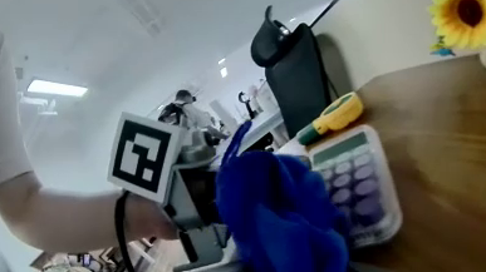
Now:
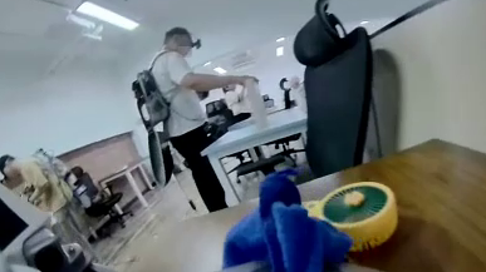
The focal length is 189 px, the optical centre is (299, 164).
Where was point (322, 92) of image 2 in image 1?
[284, 83]
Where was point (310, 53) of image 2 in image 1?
[267, 55]
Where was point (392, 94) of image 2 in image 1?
[338, 63]
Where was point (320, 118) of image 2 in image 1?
[292, 103]
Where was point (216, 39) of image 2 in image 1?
[160, 80]
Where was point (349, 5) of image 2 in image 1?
[274, 9]
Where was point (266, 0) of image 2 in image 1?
[198, 29]
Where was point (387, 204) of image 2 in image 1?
[354, 96]
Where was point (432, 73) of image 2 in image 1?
[357, 37]
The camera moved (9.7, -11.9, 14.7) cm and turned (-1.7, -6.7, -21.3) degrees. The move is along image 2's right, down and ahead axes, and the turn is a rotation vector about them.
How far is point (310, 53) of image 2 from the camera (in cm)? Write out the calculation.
Same point in image 1: (267, 55)
Lens distortion: too large to triangulate
Depth by eye ~ 61.6 cm
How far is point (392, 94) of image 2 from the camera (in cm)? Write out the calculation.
Same point in image 1: (338, 63)
Lens distortion: too large to triangulate
Depth by eye ~ 48.3 cm
